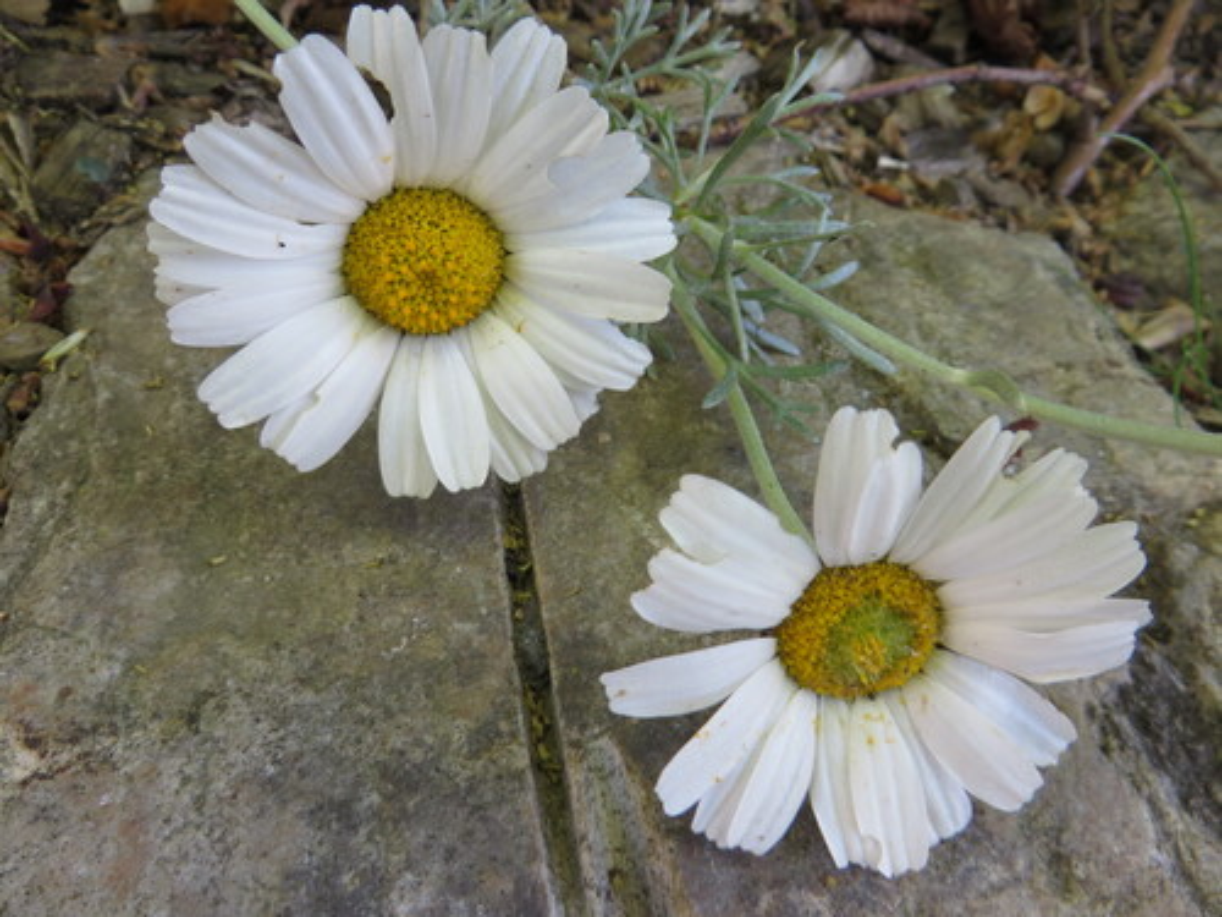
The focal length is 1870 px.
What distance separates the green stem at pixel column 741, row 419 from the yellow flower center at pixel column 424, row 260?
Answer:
The 3D distance between the green stem at pixel column 741, row 419 and the yellow flower center at pixel column 424, row 260 comes to 0.034 metres.
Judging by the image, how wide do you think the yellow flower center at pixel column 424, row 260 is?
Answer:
A grasp on the yellow flower center at pixel column 424, row 260 requires a jaw opening of about 0.015 metres.
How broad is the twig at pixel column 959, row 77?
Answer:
A grasp on the twig at pixel column 959, row 77 requires a jaw opening of about 0.002 metres.
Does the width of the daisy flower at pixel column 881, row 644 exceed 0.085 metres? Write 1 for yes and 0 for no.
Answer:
0
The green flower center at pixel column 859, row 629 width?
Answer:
The span of the green flower center at pixel column 859, row 629 from edge to edge is 0.015 metres.
